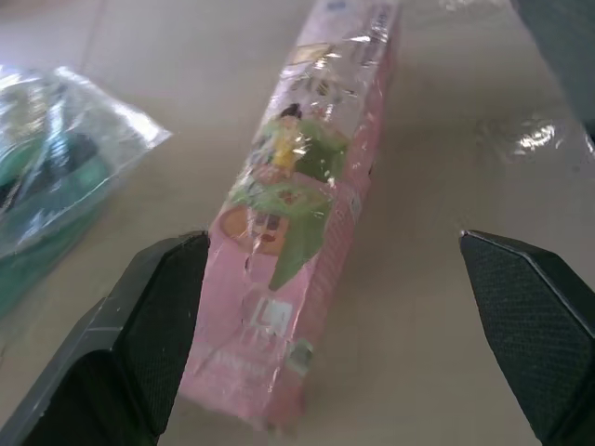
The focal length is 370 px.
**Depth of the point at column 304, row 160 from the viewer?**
16.7 cm

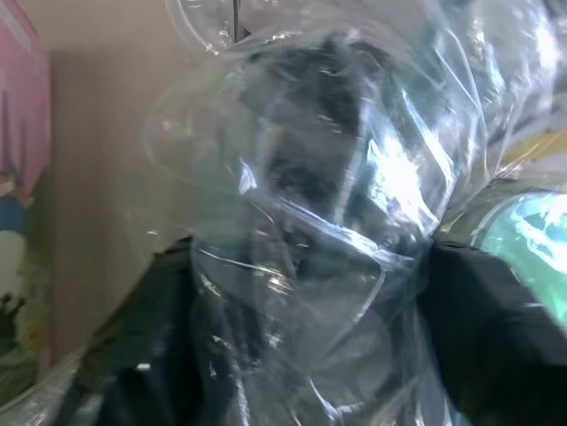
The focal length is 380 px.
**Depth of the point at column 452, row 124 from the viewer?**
9.2 cm

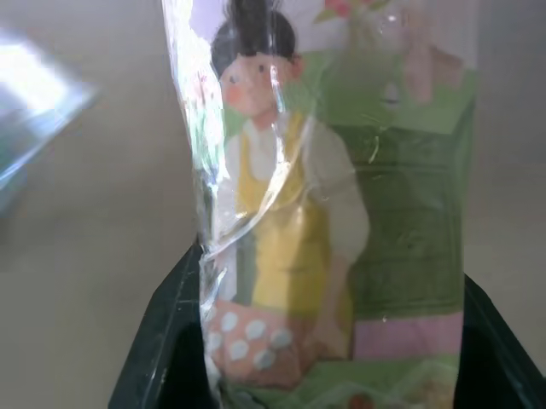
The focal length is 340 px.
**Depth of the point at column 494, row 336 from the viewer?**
6.3 cm

